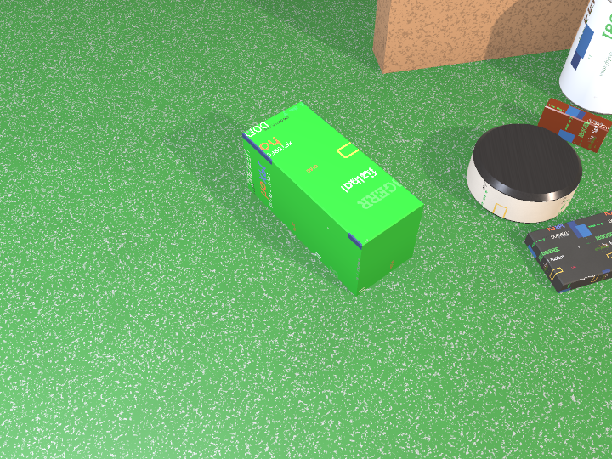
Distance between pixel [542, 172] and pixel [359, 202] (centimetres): 16.0
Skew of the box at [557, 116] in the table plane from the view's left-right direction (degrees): 34
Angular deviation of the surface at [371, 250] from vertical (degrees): 0
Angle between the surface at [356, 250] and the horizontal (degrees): 90
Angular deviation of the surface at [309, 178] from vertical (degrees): 90
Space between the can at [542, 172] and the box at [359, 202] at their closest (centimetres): 7.6
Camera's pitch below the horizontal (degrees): 53
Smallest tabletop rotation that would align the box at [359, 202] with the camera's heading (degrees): 39
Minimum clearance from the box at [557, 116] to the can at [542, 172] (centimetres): 3.2
